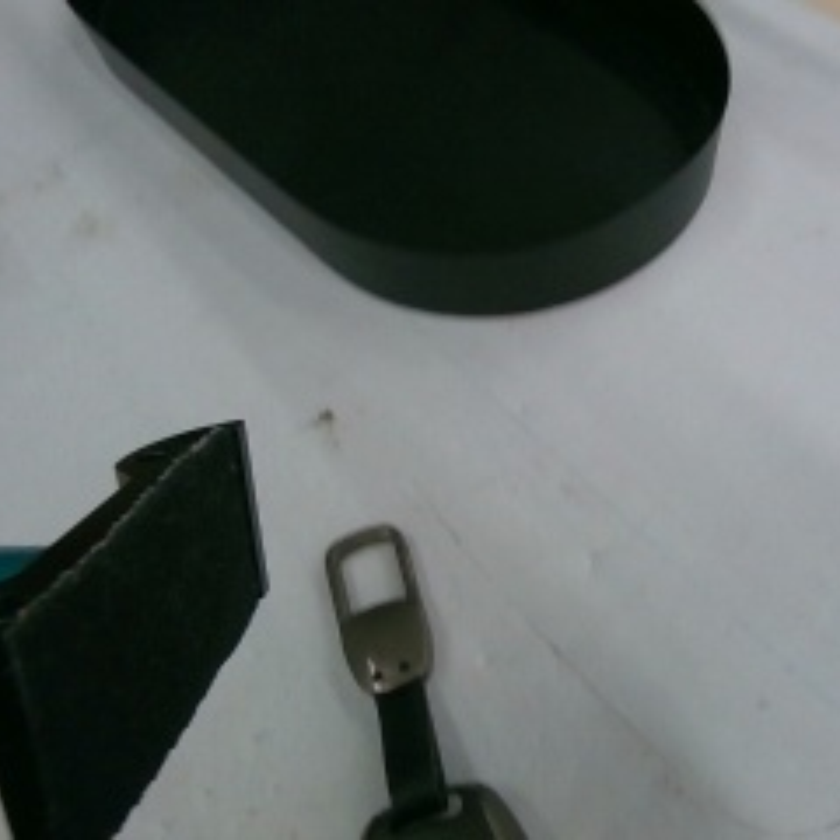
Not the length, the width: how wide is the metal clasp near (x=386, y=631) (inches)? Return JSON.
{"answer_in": 0.8}
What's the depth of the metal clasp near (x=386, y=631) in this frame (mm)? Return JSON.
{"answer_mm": 179}
